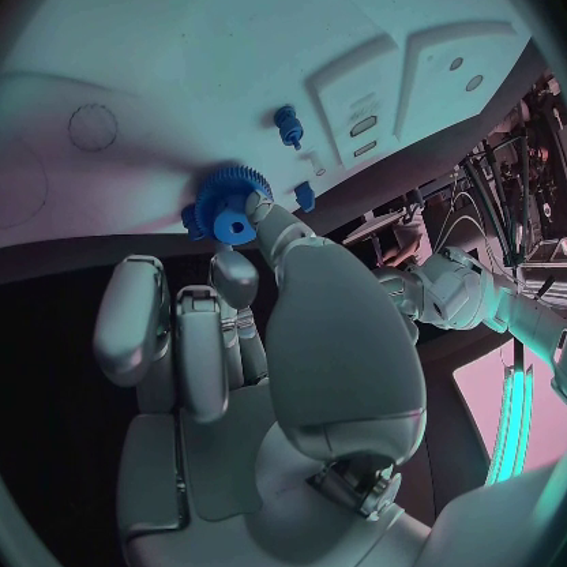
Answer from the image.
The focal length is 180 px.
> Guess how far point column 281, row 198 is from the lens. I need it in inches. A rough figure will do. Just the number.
8
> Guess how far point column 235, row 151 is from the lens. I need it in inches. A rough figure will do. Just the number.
4
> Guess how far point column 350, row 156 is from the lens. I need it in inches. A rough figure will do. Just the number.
6
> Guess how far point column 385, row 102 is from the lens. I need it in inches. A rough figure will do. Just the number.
4
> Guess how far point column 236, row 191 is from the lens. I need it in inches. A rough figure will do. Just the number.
5
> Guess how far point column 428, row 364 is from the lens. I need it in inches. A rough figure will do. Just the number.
76
